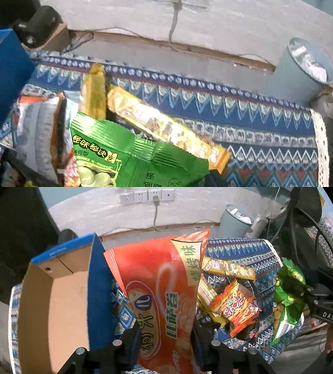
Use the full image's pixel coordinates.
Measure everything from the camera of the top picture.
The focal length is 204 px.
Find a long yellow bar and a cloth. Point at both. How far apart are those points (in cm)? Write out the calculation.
Long yellow bar: pixel (169, 133), depth ≈ 29.4 cm
Cloth: pixel (260, 147), depth ≈ 30.4 cm
Offset across the image ≈ 15.8 cm
Depth offset = 30.4 - 29.4 = 1.0 cm
Total distance = sqrt(offset across the image^2 + depth offset^2) = sqrt(15.8^2 + 1.0^2) = 15.8 cm
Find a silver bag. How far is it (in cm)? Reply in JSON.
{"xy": [39, 133], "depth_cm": 26.1}
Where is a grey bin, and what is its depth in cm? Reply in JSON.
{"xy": [306, 68], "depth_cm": 55.5}
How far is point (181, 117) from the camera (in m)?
0.333
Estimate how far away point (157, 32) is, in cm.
88.7
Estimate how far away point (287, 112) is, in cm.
31.9
